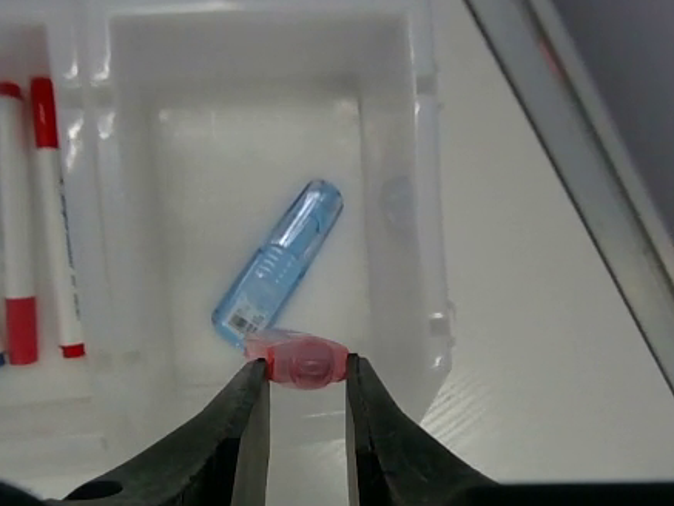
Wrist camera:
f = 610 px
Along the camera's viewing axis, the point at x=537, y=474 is 33 cm out.
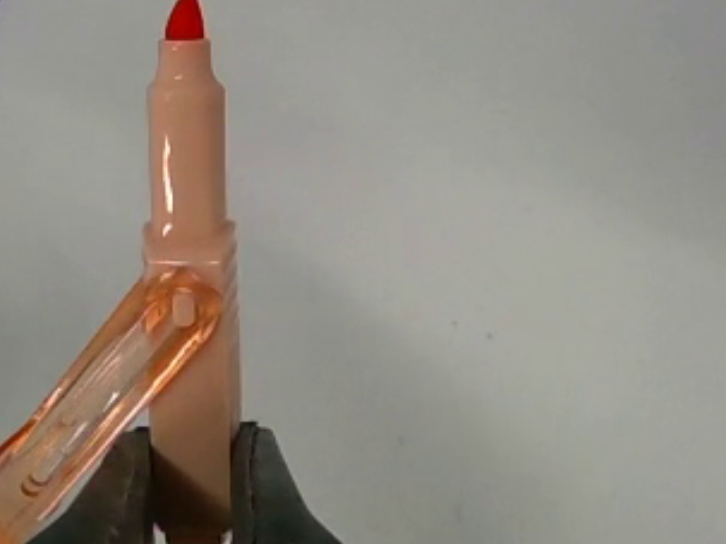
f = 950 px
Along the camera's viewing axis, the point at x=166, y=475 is 12 cm out.
